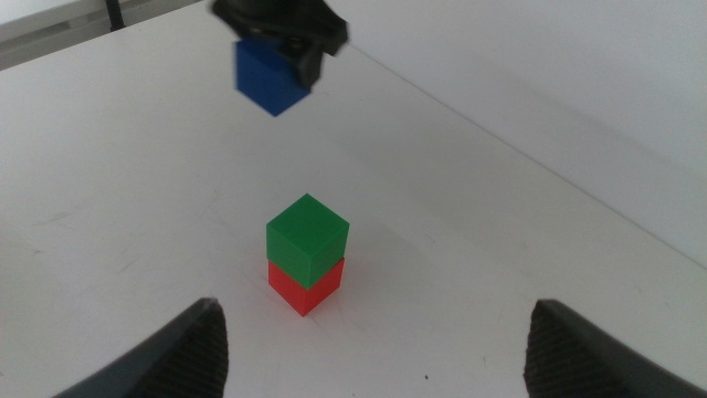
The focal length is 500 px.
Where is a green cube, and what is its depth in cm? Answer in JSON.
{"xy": [307, 231], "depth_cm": 41.4}
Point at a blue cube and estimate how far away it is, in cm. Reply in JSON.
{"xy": [266, 77], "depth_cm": 37.8}
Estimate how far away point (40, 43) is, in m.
0.737
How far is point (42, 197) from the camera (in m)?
0.524
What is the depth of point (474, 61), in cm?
65.9
